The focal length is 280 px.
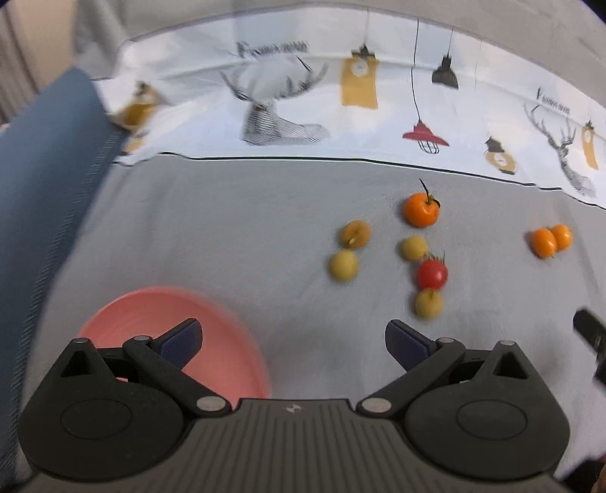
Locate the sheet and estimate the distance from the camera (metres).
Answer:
(341, 95), 0.406 metres

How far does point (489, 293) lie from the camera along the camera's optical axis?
0.248 metres

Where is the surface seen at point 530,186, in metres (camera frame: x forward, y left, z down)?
(0.326, -0.374, -0.108)

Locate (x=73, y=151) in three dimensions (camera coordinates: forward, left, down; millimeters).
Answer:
(272, 299, -138)

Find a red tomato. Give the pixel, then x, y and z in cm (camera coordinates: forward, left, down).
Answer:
(432, 274), at (24.3, -12.8, 1.9)

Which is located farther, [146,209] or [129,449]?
[146,209]

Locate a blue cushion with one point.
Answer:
(42, 163)

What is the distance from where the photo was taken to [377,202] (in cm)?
31.3

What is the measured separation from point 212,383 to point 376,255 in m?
0.196

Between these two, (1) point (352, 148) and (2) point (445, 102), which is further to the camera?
(2) point (445, 102)

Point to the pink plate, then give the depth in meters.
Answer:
(152,307), 0.230 meters

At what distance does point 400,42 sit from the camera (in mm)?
344

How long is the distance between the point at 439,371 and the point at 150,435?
79mm

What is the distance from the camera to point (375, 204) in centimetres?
31.2

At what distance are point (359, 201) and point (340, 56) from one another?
0.836 feet

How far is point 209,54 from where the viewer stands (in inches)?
14.39

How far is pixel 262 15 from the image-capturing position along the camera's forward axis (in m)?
0.317

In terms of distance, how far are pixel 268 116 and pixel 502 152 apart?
390mm

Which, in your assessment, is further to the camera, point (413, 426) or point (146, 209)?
point (146, 209)

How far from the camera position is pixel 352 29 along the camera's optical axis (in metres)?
0.325

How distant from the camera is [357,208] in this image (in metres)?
0.309
